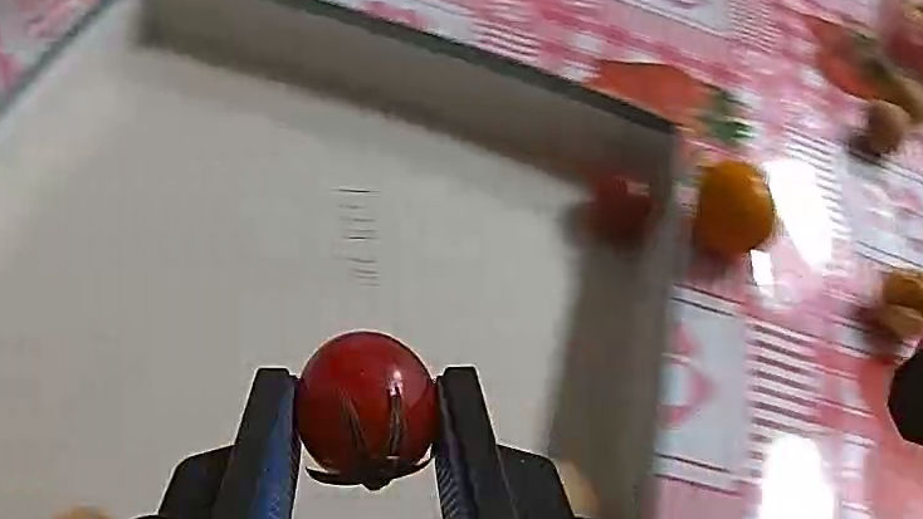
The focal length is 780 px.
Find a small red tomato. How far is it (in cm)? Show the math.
Pixel: (366, 414)
Opposite edges: (367, 331), (367, 488)
Apparent span = 488 - 331 = 157 px
Actual span ≈ 2.4 cm
Distance from the camera = focal length × actual span / apparent span = 780 × 2.4 / 157 = 11.9 cm
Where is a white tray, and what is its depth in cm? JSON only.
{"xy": [235, 238], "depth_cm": 24.0}
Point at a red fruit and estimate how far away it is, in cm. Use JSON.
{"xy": [618, 201], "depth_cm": 25.4}
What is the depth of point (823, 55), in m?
0.373
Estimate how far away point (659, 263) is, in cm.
22.6
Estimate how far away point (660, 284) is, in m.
0.217
